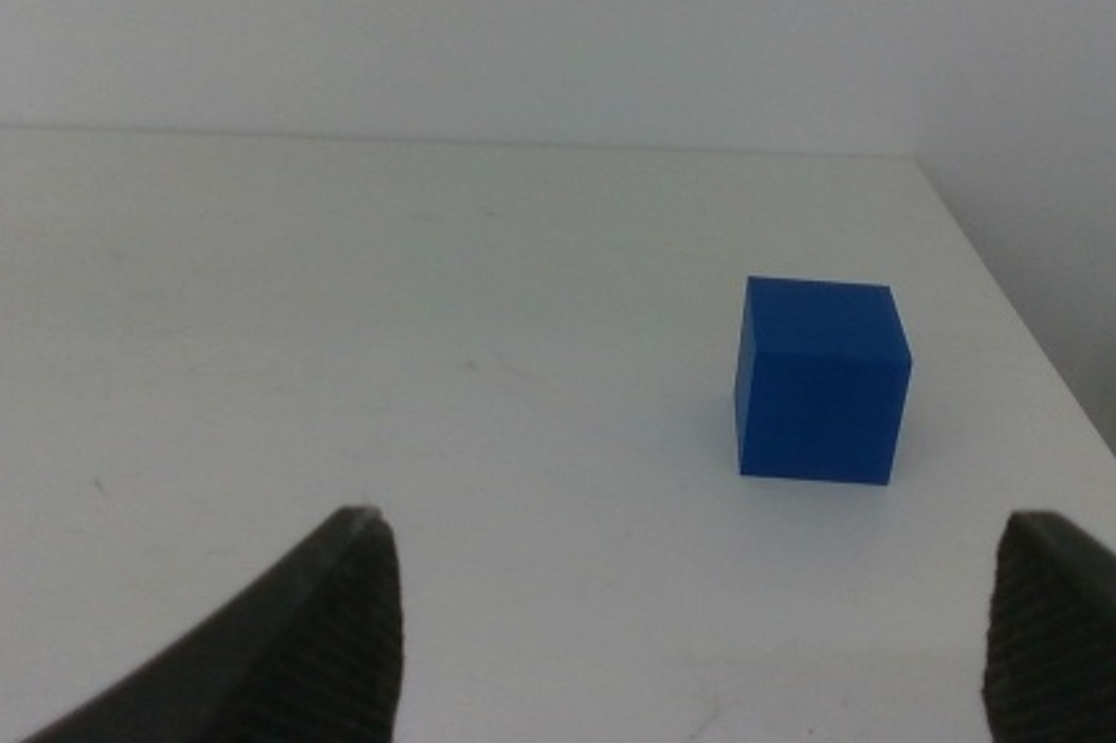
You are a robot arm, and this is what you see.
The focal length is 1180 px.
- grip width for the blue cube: 52 millimeters.
